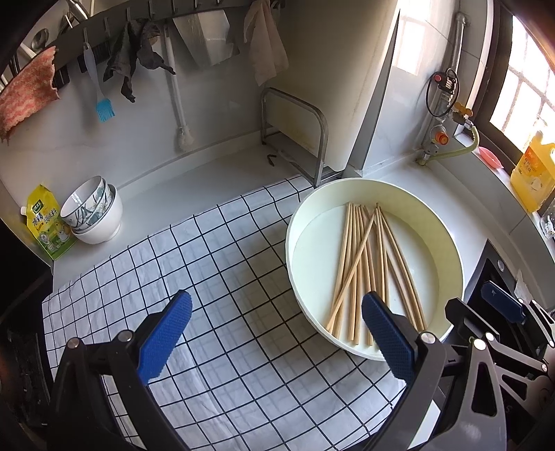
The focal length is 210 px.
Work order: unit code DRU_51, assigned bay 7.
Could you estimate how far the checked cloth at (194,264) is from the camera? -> 12.9 inches
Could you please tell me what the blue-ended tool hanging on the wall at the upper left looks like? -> It looks like a spatula or a brush with a blue head, hanging from the rail.
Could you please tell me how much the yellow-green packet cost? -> Sorry, the photo can't show that.
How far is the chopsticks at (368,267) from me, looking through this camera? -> 11.6 inches
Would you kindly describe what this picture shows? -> Two black and blue robot arms reach over a kitchen counter with a black-and-white checked covering, where a large round white container holds wooden sticks, with bowls, a packet and hanging utensils nearby.
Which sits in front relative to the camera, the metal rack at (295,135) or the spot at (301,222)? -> the spot at (301,222)
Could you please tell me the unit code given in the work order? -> The unit code is DRU_51.
